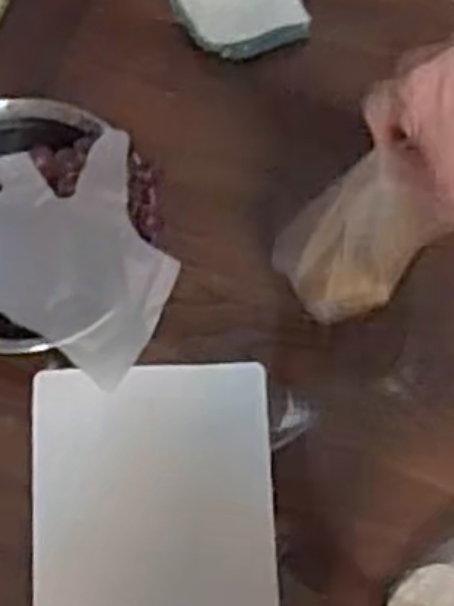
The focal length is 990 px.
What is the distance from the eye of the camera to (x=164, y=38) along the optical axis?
3.251ft

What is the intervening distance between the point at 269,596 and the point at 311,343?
264 mm

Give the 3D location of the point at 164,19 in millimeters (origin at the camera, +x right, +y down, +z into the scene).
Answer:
(-63, -276, 995)

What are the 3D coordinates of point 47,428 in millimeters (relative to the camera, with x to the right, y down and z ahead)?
(-152, 106, 821)

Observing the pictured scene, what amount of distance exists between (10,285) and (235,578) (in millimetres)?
308

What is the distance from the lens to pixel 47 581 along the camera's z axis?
787 millimetres

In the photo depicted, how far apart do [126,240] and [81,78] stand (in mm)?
264

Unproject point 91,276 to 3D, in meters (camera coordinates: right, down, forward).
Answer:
(-0.110, -0.021, 0.793)

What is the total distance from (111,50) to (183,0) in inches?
3.30

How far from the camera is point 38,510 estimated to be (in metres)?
0.808

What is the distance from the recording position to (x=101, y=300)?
2.599 feet

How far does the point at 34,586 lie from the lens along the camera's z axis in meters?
0.791

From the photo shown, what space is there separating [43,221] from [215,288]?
20.7cm

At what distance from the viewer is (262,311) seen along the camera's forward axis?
96.0 centimetres

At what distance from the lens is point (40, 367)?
858 mm

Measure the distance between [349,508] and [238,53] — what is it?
1.499 feet

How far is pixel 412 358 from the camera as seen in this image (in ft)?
3.095

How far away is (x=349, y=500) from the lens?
3.184 feet
